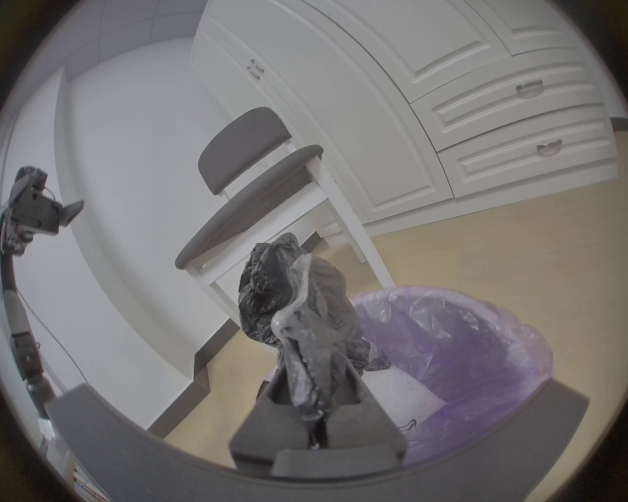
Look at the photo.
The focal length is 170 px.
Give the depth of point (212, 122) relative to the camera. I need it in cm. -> 87.1 cm
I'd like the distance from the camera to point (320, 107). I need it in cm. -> 56.0 cm
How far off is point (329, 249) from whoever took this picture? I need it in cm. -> 111.8 cm
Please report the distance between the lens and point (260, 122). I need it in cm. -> 52.1 cm
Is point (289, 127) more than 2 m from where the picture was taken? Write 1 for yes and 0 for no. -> 0
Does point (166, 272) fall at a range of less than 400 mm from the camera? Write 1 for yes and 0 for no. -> 0
